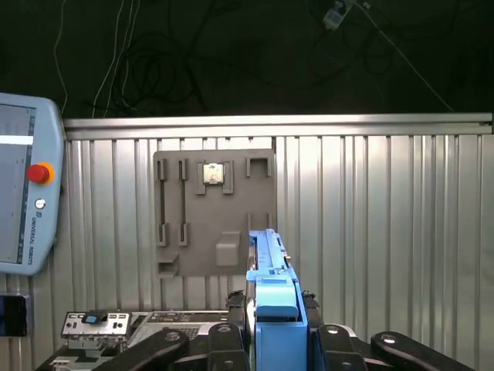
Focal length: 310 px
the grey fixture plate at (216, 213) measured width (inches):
8
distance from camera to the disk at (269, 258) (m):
0.18
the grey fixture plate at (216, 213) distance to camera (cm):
52
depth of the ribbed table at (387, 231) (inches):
21
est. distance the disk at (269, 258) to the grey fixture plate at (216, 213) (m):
0.35
